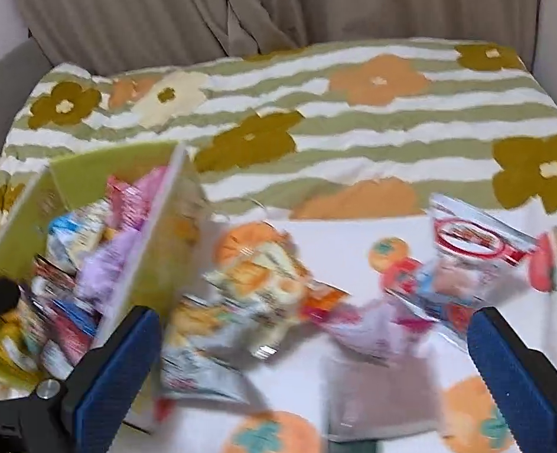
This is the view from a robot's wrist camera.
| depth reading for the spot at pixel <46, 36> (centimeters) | 126 |
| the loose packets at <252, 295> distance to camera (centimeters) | 33 |
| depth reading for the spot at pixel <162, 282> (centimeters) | 34 |
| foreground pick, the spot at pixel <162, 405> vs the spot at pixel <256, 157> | spot at pixel <162, 405> |
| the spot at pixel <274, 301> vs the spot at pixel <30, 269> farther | spot at pixel <30, 269> |
